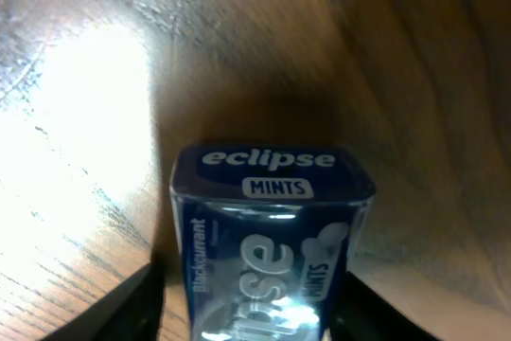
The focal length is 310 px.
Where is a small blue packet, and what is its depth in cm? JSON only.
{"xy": [272, 202], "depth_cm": 5.7}
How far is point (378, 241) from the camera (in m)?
0.09
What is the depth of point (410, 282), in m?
0.10
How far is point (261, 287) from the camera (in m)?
0.07
